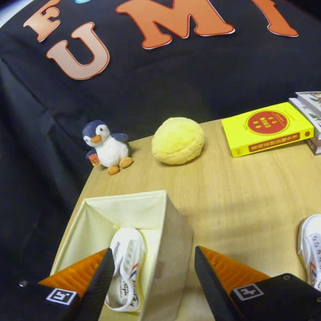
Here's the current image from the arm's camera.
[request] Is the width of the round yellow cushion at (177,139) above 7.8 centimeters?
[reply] yes
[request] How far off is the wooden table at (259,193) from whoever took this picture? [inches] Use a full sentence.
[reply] In this image, the depth of the wooden table at (259,193) is roughly 13.3 inches.
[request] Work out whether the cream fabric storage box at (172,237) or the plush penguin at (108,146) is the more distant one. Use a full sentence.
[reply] When the cream fabric storage box at (172,237) and the plush penguin at (108,146) are compared by camera distance, the farther is the plush penguin.
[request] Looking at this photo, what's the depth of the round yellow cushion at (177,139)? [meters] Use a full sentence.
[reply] Along the camera's viewing axis, the round yellow cushion at (177,139) is 0.445 meters out.
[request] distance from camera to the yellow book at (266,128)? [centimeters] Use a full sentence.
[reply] The distance between the lens and the yellow book at (266,128) is 38.4 centimeters.
